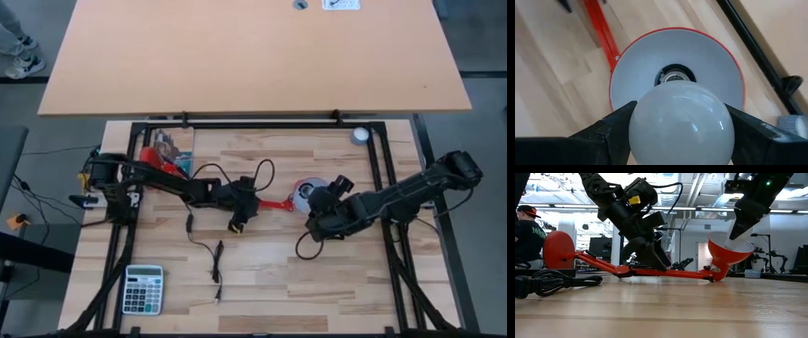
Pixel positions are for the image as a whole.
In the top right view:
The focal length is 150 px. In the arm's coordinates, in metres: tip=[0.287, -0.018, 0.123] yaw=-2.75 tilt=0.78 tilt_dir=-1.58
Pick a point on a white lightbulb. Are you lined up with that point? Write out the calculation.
White lightbulb: at (679, 126)
Where the gripper would land if lowered vertically: (678, 109)
Error right in the image ≈ -0.016 m
Error up in the image ≈ -0.014 m
Image right, in the arm's axes = (cos(yaw), sin(yaw)) = (cos(-2.75), sin(-2.75)) = (-0.924, -0.382)
Image up, in the arm's axes = (-sin(yaw), cos(yaw)) = (0.382, -0.924)
Move = error right × image right + error up × image up = -0.016 × (-0.924, -0.382) + (-0.014) × (0.382, -0.924) = (0.009, 0.019) m
Goal = tip + move = (0.287, -0.018) + (0.009, 0.019) = (0.296, 0.001) m
Length of the move = √(0.009² + 0.019²) = 0.021 m
Lined up (within 0.02 m)? 0.021 ≥ 0.02, so no
